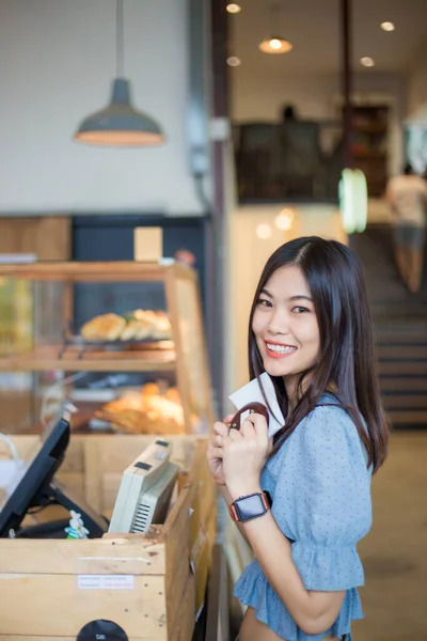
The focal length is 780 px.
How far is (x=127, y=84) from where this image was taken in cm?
421

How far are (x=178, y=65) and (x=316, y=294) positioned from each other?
4039 millimetres

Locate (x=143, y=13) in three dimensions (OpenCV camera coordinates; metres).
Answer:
(-0.45, -1.97, 5.03)

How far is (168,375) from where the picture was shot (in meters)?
3.25

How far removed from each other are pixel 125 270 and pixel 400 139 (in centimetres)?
1190

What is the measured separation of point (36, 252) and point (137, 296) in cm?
181

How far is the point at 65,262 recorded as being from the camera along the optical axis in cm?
290

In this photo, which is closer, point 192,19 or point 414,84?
point 192,19

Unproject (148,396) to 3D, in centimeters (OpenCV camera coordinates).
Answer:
(-29, 34, 348)

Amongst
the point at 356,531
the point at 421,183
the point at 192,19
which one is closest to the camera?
the point at 356,531

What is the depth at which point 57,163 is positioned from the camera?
16.8 feet

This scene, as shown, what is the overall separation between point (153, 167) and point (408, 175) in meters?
6.34

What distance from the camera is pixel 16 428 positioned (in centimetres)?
353

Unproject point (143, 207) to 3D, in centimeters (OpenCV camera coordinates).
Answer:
(-46, -74, 514)

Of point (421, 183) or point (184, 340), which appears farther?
point (421, 183)

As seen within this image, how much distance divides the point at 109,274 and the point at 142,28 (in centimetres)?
263

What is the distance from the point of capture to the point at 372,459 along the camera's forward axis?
1479mm

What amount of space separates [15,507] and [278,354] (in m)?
0.75

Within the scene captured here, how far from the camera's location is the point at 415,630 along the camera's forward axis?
3.54 meters

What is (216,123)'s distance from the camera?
5598 millimetres

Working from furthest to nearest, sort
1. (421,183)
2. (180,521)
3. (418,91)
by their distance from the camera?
(418,91), (421,183), (180,521)

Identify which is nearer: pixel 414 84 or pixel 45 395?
pixel 45 395

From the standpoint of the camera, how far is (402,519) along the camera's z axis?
5070 mm
